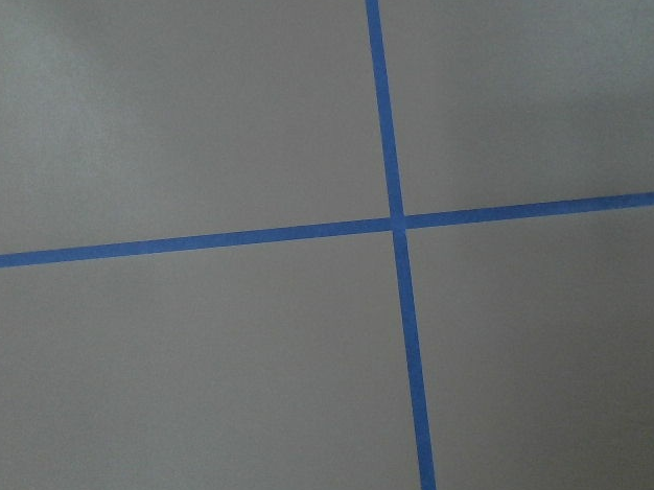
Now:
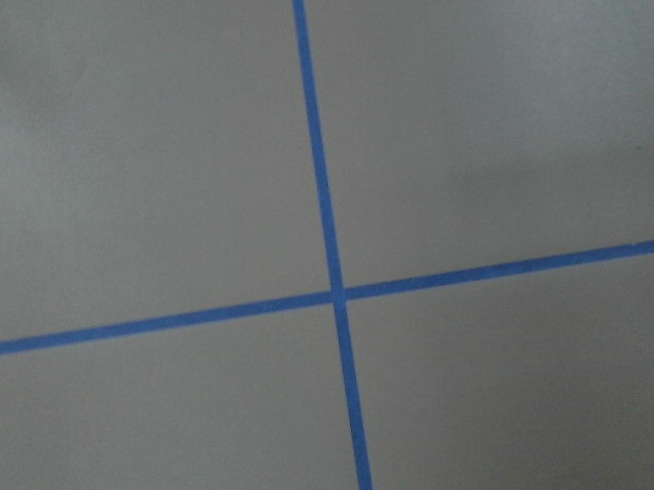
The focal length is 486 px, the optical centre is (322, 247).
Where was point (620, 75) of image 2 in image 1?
out of view
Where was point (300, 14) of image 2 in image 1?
out of view
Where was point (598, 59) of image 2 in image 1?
[650, 25]
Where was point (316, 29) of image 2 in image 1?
out of view
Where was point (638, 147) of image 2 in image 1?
out of view
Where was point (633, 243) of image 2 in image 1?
out of view
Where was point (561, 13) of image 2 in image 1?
out of view
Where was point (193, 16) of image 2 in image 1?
out of view
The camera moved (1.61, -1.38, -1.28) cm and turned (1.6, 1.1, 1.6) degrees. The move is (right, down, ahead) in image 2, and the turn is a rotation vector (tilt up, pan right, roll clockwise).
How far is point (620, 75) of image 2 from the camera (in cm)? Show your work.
In image 1: out of view, so can't triangulate
Depth ≈ 38.4 cm
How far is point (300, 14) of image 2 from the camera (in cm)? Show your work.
In image 1: out of view, so can't triangulate
Depth ≈ 40.4 cm
